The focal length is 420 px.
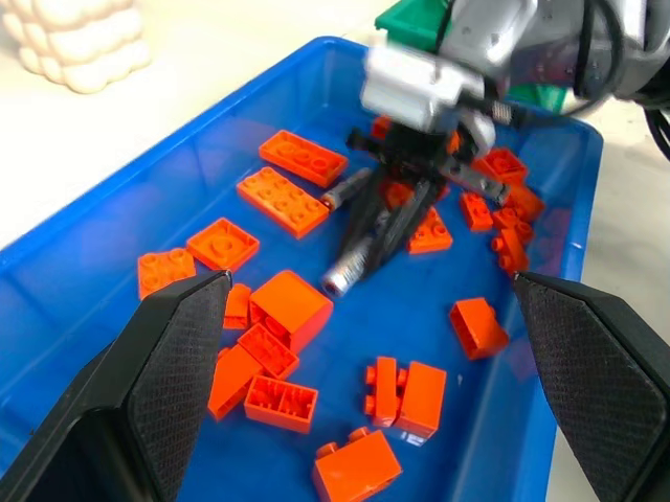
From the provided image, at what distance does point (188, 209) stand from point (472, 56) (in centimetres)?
18.7

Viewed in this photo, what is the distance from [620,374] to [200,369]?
73mm

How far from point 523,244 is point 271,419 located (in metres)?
0.200

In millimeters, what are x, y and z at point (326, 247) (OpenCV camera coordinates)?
(-5, -4, 268)

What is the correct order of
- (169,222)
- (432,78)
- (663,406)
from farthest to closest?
(169,222)
(432,78)
(663,406)

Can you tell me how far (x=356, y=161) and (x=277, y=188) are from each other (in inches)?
2.97

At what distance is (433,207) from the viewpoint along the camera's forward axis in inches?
11.83

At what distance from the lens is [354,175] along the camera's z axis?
30.1cm

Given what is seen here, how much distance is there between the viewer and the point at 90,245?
8.11 inches

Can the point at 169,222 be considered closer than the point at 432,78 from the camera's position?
No

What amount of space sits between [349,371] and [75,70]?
339 millimetres

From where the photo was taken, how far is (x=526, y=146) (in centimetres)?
31.7

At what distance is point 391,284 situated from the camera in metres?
0.254

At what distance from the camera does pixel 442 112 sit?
0.659 feet

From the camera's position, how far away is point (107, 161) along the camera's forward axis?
30.5cm

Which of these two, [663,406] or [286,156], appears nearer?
[663,406]

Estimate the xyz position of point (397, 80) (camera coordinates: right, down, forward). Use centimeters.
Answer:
(2.9, -8.0, 18.8)

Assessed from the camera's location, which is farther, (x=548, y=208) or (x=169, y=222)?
(x=548, y=208)

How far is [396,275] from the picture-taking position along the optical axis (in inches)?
10.19

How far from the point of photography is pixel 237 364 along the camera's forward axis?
0.648 feet

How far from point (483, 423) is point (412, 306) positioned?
0.074 m

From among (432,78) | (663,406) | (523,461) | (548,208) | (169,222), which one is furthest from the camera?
(548,208)

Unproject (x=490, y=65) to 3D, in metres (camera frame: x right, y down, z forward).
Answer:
(0.078, -0.094, 0.204)
